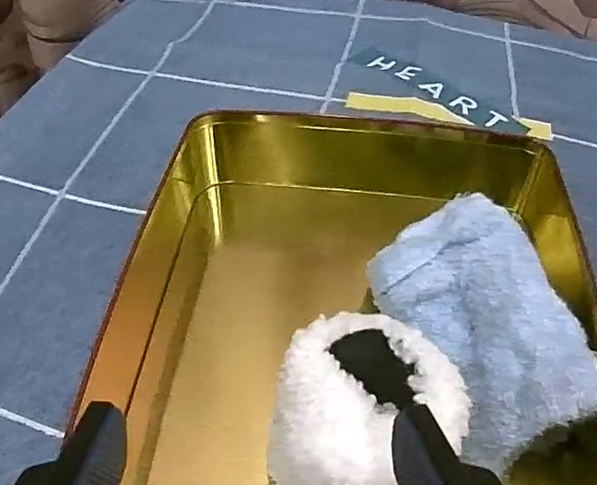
[request] what's the real distance the gold tin @ (231, 215) to the blue checked table @ (102, 142)
Roughly is fine.
[reply] 11 cm or so.
[request] What's the camera depth reading for the gold tin @ (231, 215)? Roughly is fine.
[reply] The gold tin @ (231, 215) sits about 28 cm away.
[request] please estimate depth for the blue checked table @ (102, 142)
Roughly is fine.
[reply] About 32 cm.
[request] Nearer to camera: the spot at (481, 449), or the spot at (61, 3)?
[reply] That's the spot at (481, 449).
[request] Answer this for the image: the spot at (253, 248) closer to the camera than the spot at (362, 90)? Write 1 for yes and 0 for no.
[reply] 1
[request] Checking: how far is the spot at (515, 161) from the spot at (362, 90)? Roughly is fine.
[reply] Close to 14 cm.
